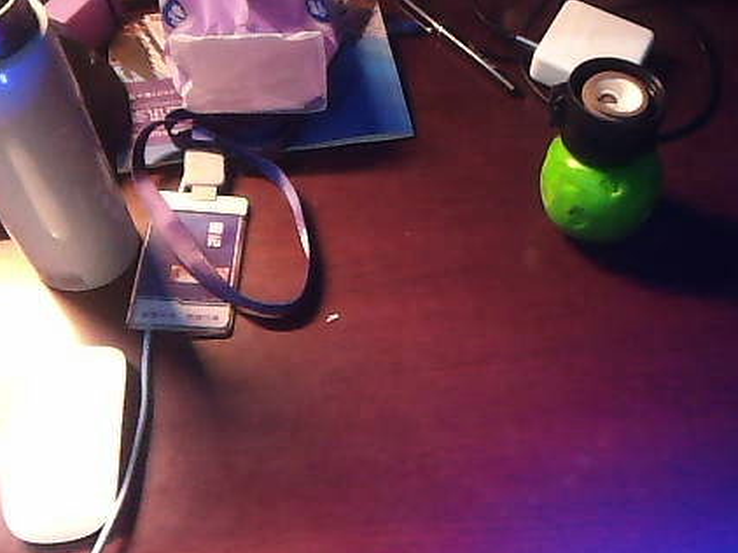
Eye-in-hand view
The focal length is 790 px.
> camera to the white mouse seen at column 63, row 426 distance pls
approx. 17.4 inches
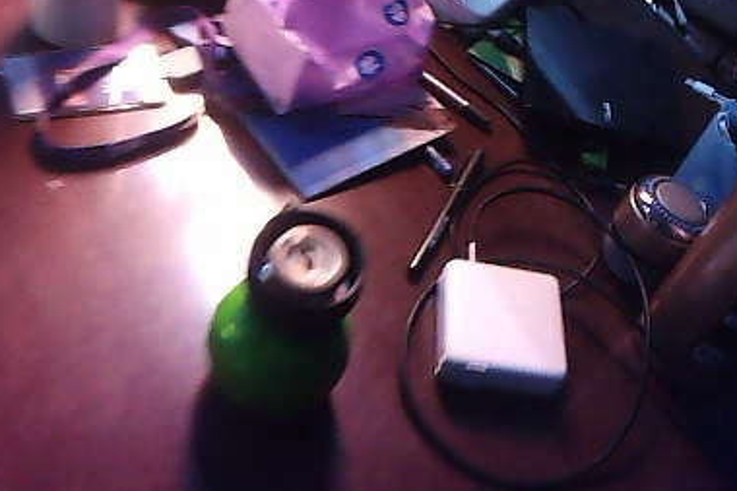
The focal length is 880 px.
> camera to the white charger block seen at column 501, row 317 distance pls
approx. 22.3 inches
